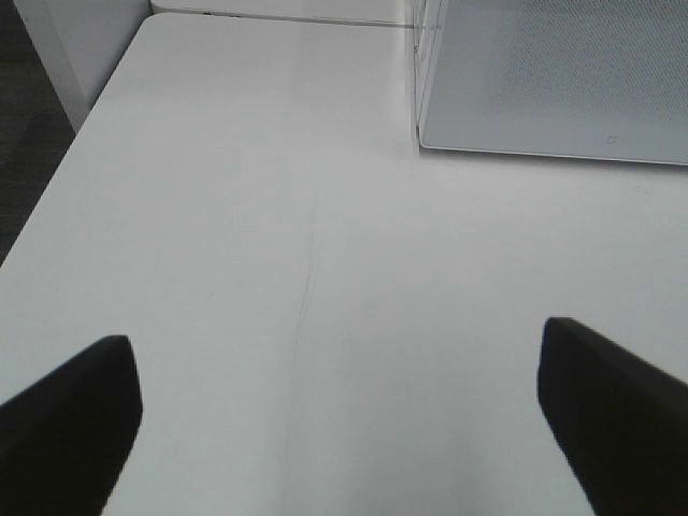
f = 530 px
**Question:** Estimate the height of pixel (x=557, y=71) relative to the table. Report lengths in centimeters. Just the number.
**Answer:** 10.5

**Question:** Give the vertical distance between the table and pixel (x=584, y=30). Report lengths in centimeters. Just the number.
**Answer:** 14.2

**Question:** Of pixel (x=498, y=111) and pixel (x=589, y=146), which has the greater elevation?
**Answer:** pixel (x=498, y=111)

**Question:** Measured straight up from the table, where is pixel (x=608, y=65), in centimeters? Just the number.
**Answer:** 11.3

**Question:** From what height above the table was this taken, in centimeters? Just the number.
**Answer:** 36.1

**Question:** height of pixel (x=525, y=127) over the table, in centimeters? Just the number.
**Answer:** 4.5

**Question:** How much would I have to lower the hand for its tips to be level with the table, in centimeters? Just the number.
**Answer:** 24.8

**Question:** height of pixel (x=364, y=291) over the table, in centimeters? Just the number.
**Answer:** 0.0

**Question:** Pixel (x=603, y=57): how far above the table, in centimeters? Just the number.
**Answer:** 12.0

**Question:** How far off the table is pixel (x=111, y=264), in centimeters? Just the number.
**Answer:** 0.0

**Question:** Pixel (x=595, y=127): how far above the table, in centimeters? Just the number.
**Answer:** 4.9

